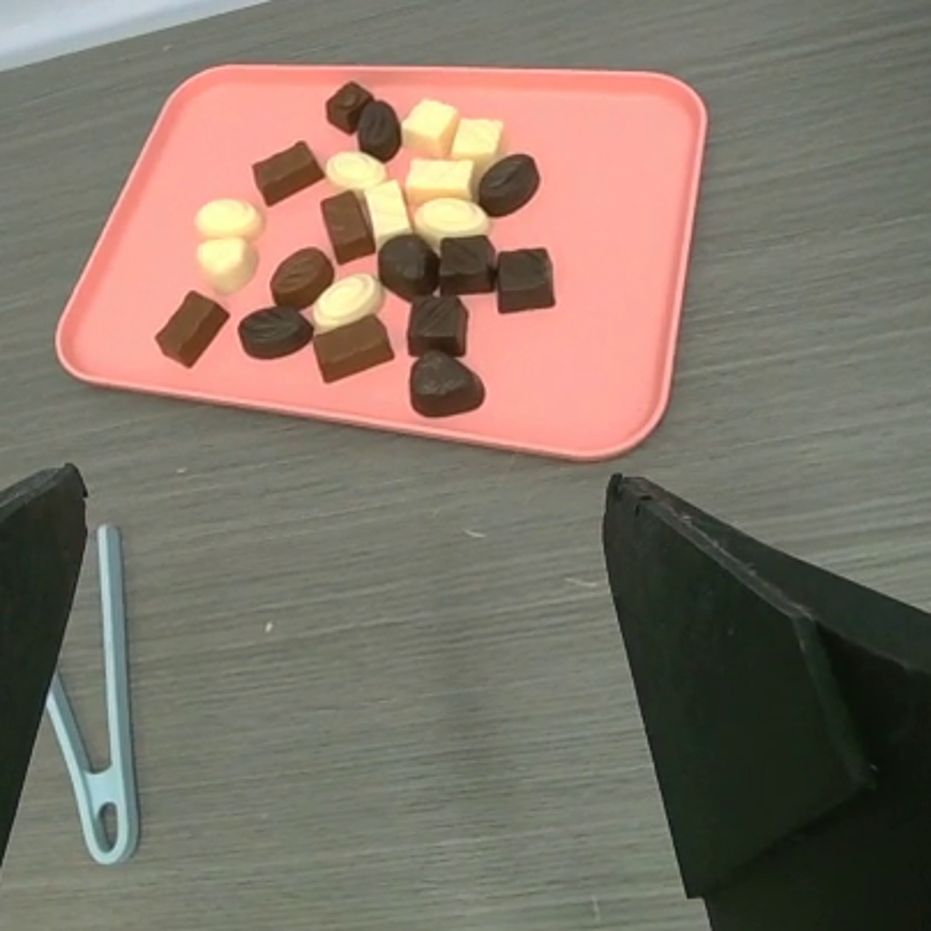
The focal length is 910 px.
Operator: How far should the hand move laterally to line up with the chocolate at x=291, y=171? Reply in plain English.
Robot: Best guess: 3.2 centimeters to the left.
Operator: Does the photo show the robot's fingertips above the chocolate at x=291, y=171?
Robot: No.
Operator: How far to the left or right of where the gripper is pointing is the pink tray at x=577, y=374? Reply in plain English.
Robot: Estimate: 10.1 centimeters to the right.
